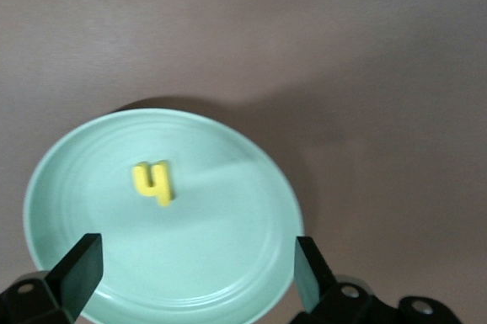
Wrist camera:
**Determine whether the green plate at pixel (226, 261) is positioned to the right of the gripper in the frame.
(A) Yes
(B) No**
A

**Tell me whether the hand should shift up or down, as the wrist camera sees it, to point at the green plate at pixel (226, 261).
(A) up
(B) down**
B

**Teleop check — nudging the hand 50 mm forward, would it still be short of the green plate at pixel (226, 261)?
(A) Yes
(B) No**
A

